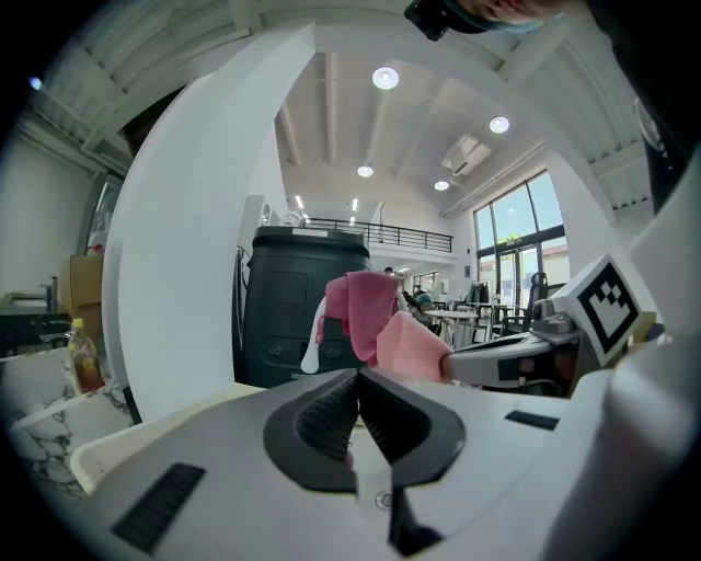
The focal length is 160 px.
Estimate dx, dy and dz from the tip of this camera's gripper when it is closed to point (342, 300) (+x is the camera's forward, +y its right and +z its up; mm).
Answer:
(157, -26, 26)

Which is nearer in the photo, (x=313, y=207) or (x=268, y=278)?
(x=268, y=278)

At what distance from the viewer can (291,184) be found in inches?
199.77

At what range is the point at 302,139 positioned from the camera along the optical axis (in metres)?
4.062

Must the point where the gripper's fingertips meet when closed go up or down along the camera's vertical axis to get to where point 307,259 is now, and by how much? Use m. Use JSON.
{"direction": "up", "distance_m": 0.151}

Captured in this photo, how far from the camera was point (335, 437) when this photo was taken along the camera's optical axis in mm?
71

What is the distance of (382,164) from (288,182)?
128.89 inches

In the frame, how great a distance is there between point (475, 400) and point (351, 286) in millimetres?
234

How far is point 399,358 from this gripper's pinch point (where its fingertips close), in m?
0.081

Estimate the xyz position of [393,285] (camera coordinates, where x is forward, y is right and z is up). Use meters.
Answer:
(0.304, 0.076, -0.002)

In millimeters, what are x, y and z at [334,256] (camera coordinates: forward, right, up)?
(650, -73, 109)

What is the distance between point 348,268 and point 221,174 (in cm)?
52.3

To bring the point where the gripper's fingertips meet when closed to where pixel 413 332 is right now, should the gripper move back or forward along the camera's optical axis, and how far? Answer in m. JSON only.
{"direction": "forward", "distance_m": 0.066}

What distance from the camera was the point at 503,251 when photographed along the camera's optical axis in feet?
12.819

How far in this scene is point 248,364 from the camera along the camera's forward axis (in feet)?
1.889

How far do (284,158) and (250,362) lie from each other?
648.6 centimetres

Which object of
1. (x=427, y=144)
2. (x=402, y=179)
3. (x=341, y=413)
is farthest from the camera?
(x=402, y=179)

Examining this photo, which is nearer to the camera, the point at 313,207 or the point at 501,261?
the point at 501,261

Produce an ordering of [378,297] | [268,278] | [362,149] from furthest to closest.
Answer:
[362,149] → [268,278] → [378,297]

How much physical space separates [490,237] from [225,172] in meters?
6.473

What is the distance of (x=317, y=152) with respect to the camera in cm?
454.1

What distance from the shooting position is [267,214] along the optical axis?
6.262 ft

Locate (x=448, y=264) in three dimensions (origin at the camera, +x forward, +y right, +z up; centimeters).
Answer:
(577.9, 363.9, 74.8)

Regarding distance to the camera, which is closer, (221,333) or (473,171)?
(221,333)

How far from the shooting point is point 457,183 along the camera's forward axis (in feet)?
15.648

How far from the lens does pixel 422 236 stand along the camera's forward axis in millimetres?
5747

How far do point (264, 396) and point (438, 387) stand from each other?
8.4cm
